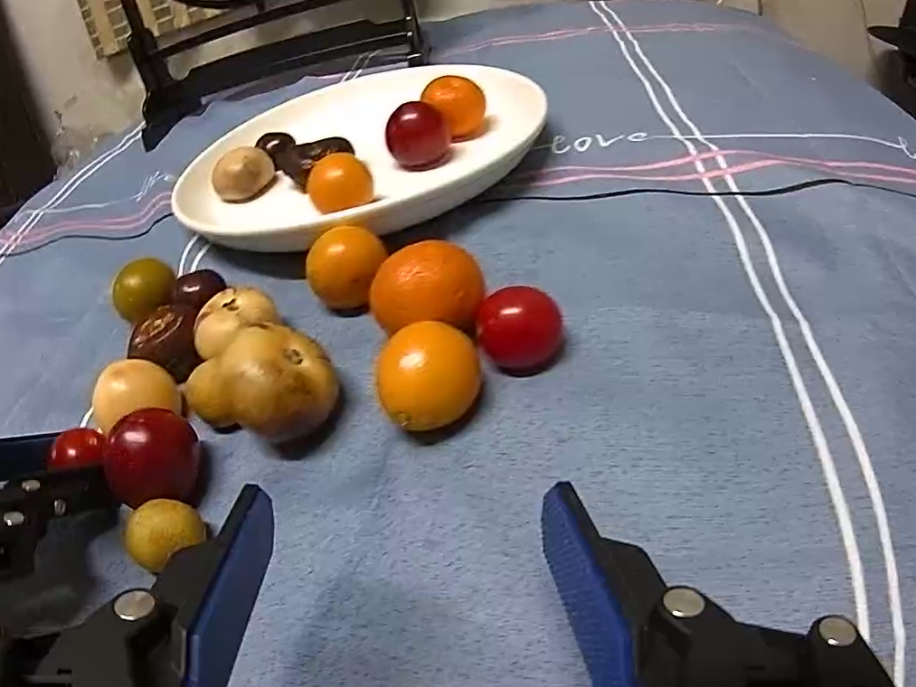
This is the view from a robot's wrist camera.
If someone viewed this photo upside down, would the small red fruit near [520, 324] look higher than the larger dark red fruit near [154, 451] to them?
no
Rotating the image by a full turn, which half holds the larger dark red fruit near [154, 451], right or left?
left
If the robot exchanged the positions of the small red fruit near [520, 324] and the larger dark red fruit near [154, 451], would the small red fruit near [520, 324] appear on the right or left of the larger dark red fruit near [154, 451]?
left
